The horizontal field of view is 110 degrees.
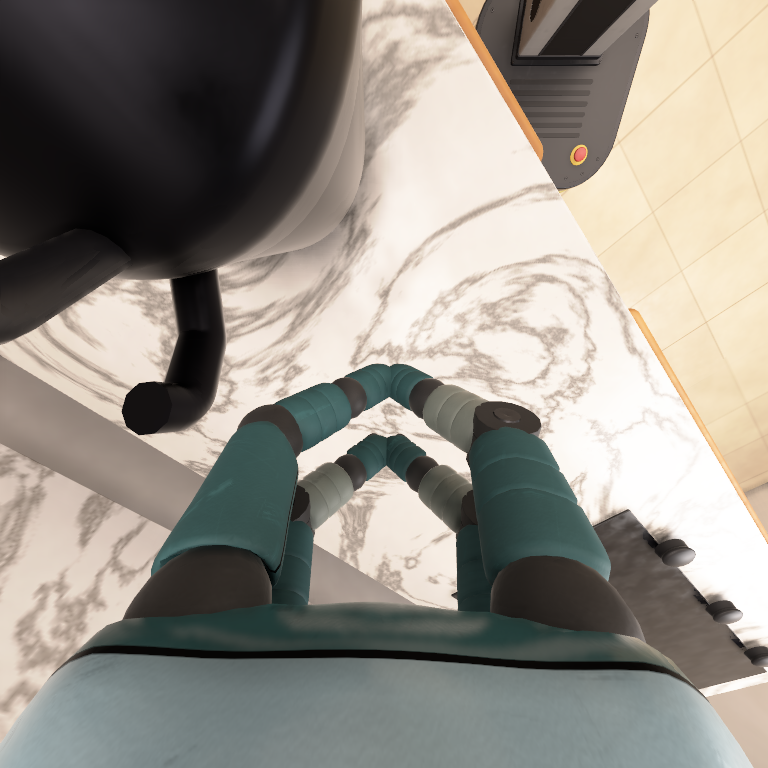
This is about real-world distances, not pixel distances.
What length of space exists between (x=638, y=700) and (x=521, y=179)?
36.8 cm

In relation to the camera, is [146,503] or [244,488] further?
[146,503]

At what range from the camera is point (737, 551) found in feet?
1.731

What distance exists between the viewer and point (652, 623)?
63.7 cm

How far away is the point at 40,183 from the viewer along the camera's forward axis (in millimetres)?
80

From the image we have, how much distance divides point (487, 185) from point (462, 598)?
1.138 ft

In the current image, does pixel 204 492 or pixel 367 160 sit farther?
pixel 367 160

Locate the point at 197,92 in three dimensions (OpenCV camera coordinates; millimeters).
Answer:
(-51, -80, 74)

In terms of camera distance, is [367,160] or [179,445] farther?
[179,445]

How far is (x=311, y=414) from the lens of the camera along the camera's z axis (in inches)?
3.21

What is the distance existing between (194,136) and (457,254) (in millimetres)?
279

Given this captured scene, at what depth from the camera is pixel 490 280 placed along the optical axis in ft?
1.049

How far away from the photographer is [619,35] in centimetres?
62.3

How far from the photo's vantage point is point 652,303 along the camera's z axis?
1.198 meters

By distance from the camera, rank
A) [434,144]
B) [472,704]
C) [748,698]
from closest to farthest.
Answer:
[472,704], [434,144], [748,698]

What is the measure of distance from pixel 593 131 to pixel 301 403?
1171 millimetres

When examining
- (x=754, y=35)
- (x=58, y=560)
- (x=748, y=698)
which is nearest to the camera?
(x=58, y=560)

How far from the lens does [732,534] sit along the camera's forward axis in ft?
1.662

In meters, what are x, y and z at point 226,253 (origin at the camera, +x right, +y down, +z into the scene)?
(-0.070, -0.058, 0.119)

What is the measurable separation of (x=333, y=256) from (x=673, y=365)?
1.796m

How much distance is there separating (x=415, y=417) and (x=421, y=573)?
395 millimetres

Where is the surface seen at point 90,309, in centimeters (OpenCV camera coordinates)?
(-37.3, -9.5, 34.2)

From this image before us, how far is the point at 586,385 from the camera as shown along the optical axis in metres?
0.377
